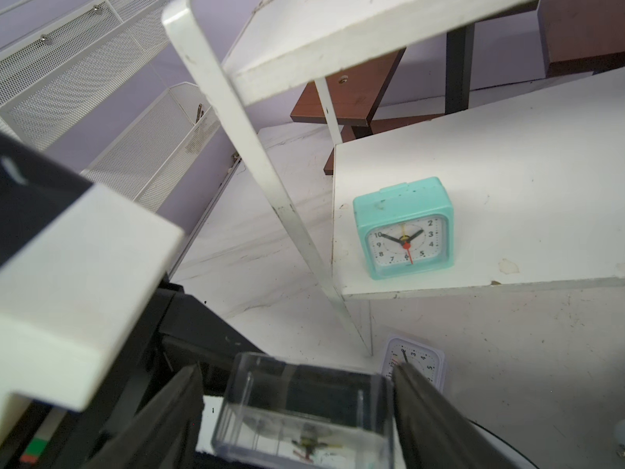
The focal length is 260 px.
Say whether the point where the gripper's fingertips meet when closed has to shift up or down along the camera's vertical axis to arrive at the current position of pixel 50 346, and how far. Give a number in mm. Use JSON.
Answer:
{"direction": "up", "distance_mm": 33}

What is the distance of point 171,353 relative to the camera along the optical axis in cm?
11.3

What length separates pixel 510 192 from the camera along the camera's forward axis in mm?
227

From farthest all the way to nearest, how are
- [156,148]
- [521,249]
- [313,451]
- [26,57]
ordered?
[156,148] → [26,57] → [521,249] → [313,451]

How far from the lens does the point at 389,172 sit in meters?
0.285

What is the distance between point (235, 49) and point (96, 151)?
52.5 centimetres

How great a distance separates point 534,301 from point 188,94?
69.7 cm

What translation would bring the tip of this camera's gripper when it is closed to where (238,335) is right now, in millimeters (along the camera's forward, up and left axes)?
(24, 6, 28)

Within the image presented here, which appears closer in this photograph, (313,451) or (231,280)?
(313,451)

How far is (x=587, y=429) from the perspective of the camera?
257mm

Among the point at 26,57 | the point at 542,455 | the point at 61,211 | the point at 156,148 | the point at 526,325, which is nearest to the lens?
the point at 61,211

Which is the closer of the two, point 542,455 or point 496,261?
point 496,261

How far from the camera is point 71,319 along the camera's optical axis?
0.129 ft

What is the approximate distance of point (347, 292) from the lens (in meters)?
0.223

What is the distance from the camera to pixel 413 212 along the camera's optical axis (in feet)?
0.559

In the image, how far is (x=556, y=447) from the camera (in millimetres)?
256

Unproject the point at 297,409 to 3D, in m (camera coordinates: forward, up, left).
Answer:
(0.087, -0.053, 0.005)

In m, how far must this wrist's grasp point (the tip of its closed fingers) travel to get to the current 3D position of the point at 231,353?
0.035

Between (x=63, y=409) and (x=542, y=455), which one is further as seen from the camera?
(x=542, y=455)

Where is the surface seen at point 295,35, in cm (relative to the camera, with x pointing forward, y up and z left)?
(9.5, 6.8, 0.6)

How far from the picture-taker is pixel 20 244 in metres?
0.040

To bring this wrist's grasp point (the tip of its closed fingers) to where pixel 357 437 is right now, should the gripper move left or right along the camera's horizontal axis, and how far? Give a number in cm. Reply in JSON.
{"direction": "right", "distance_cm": 2.0}

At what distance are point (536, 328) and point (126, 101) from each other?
0.754m

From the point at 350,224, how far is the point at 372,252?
7.0 cm

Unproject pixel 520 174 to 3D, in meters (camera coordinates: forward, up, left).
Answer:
(0.234, 0.048, -0.174)

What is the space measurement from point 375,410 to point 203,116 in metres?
0.588

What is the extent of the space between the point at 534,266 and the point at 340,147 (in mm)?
223
